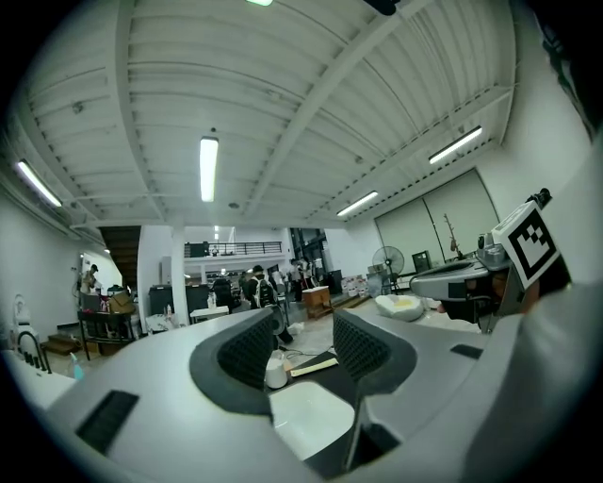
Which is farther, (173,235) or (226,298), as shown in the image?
(226,298)

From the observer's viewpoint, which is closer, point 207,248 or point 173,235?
point 173,235

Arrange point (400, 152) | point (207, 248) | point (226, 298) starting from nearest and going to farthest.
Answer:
point (400, 152)
point (226, 298)
point (207, 248)

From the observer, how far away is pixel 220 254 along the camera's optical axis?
654.6cm

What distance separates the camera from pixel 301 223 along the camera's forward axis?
4.30m

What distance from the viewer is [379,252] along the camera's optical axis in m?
3.44

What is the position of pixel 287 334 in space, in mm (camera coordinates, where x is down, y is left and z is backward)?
(1788, 296, -2369)

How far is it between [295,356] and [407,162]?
412.7cm

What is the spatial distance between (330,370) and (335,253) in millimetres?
5485

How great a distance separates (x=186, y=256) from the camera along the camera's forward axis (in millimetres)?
5973

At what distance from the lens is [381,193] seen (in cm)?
365.3

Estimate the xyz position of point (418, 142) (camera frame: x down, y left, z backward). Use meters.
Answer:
(-1.618, -1.933, -1.720)

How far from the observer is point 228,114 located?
1.12m

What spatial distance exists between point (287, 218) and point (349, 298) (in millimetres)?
3024

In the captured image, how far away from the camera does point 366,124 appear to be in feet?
4.95

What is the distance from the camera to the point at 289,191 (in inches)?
113.34

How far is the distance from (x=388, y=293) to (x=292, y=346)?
10.038 feet

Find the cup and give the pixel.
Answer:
[275,371]
